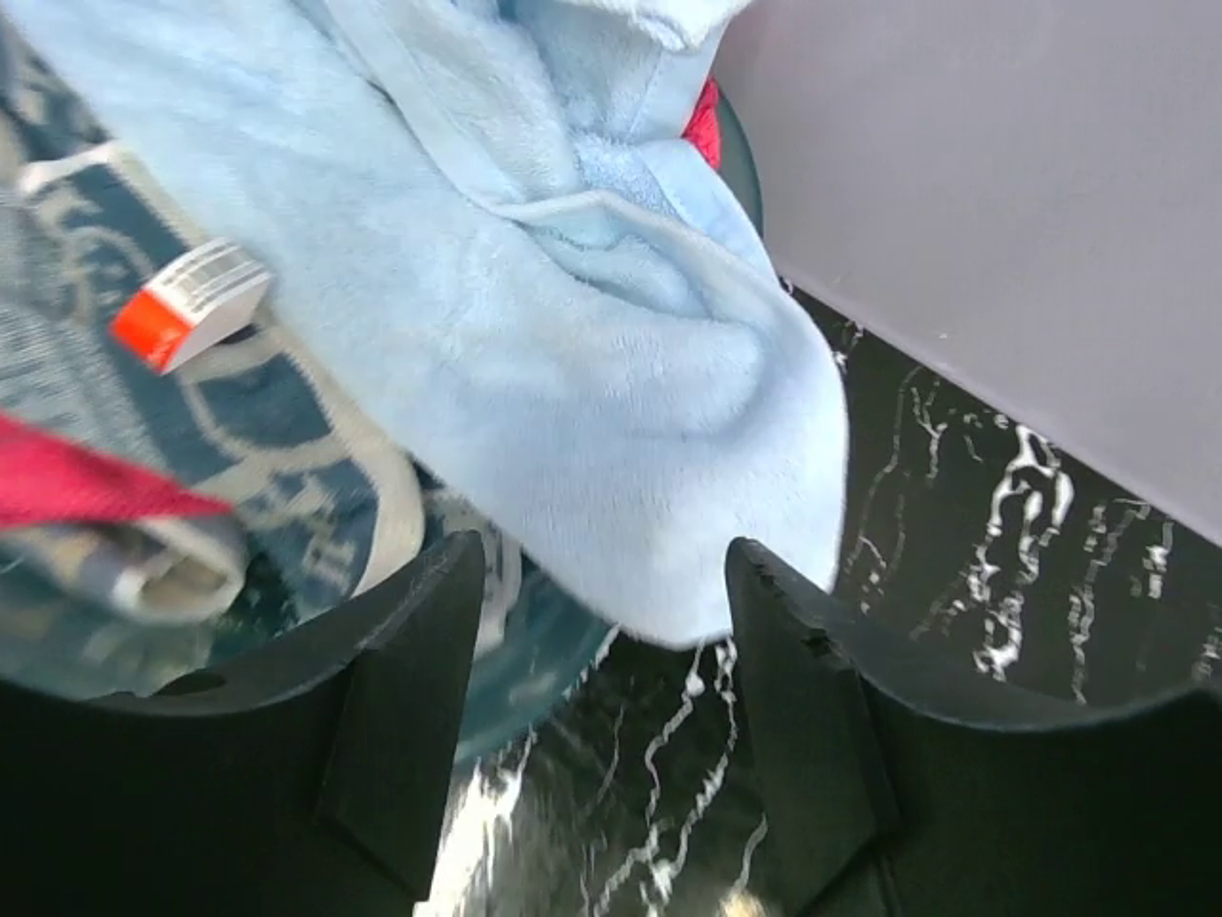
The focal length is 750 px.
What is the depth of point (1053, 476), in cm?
35.5
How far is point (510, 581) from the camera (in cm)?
22.4
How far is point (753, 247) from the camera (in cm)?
22.3
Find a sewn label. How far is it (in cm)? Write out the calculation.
Position in the image: (201, 297)
Edge pixels: (160, 272), (225, 336)
Span in the image = √((225 - 160)² + (336 - 272)²) = 91 px
True span ≈ 2.3 cm
Distance from the camera = focal length · true span / span in the image = 750 · 2.3 / 91 = 19.0 cm
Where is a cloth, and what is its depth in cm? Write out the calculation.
Position in the image: (125, 539)
Edge pixels: (82, 595), (135, 467)
Span in the image = √((135 - 82)² + (595 - 467)²) = 139 px
True span ≈ 4.0 cm
Distance from the camera = focal length · true span / span in the image = 750 · 4.0 / 139 = 21.6 cm
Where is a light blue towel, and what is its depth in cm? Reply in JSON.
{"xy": [461, 180], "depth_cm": 22.4}
